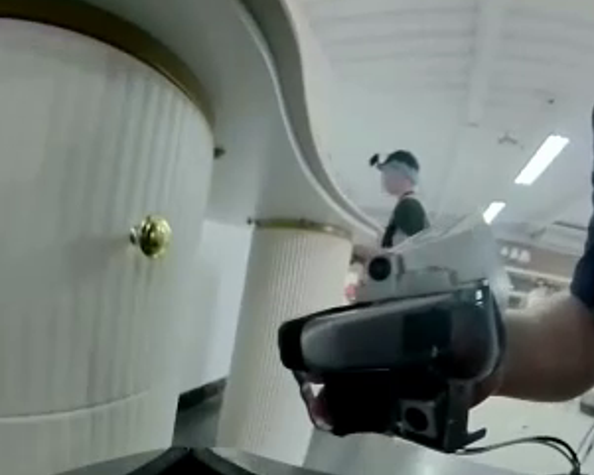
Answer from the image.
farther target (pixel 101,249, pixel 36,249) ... pixel 101,249
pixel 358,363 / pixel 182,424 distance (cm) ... 104.3
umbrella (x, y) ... Umbrella not visible
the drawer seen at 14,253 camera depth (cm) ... 10.3
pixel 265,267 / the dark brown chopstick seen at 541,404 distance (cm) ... No dark brown chopstick in this image
